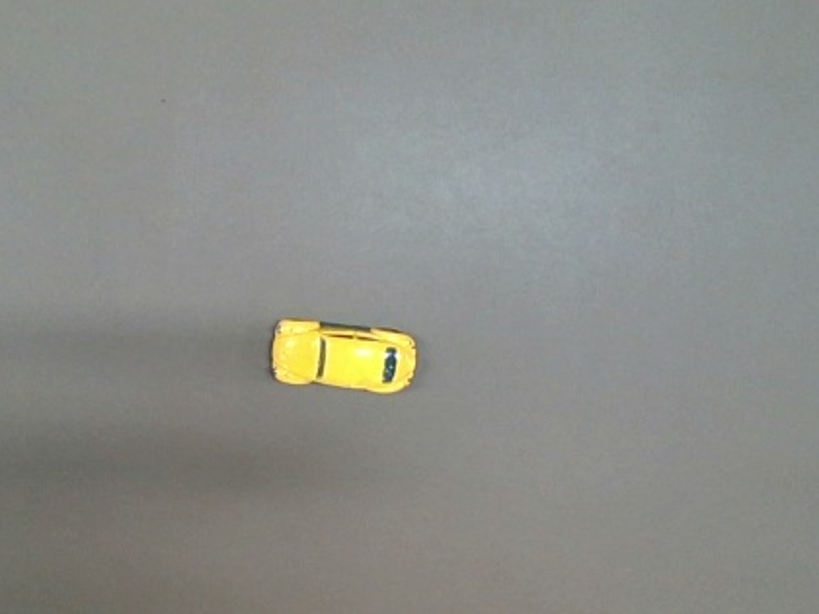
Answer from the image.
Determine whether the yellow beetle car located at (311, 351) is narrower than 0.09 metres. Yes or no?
Yes.

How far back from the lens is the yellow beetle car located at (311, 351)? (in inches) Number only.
21.8

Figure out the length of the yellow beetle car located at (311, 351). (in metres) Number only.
0.107

